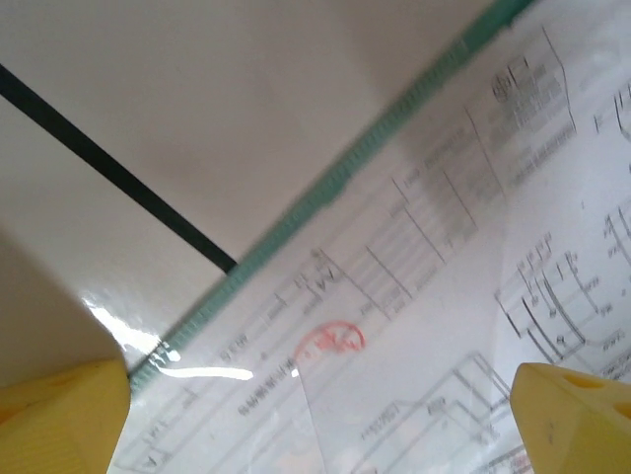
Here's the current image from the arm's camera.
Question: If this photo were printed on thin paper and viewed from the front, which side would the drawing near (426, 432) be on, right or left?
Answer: Right.

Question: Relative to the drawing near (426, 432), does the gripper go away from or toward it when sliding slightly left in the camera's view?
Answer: Away from.

